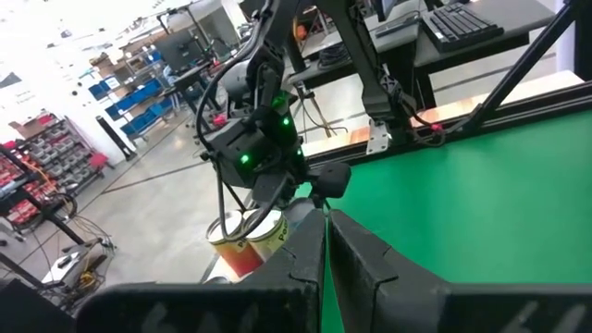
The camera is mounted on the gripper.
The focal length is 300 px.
Q: does the spot at 82,14 sit further than 3 meters away from the lens
A: Yes
Q: What's the camera's distance to the spot at 520,145 (metres)? No need to be exact. Reply in plain English.
A: Depth: 0.5 meters.
Q: Checking: how far is the spot at 197,261 from my camera right now (metres)? No need to be exact. Reply in plain English.
A: It's 2.2 meters away.
Q: Report the depth value at the spot at 434,26. In metres, please. No need to be exact. Reply in plain English.
A: Somewhere near 1.0 meters.
Q: From the camera, how far is the spot at 55,176 (metres)? No need to be exact. Reply in plain English.
A: I'd estimate 5.0 meters.
Q: How far off is the spot at 43,142 from whoever took this picture (metres)? No need to be exact. Reply in plain English.
A: The depth is 4.9 meters.
Q: How far do you reckon the spot at 55,176 is from the spot at 536,228 (metres)? No need to be exact. Reply in plain English.
A: It comes to 6.4 meters.
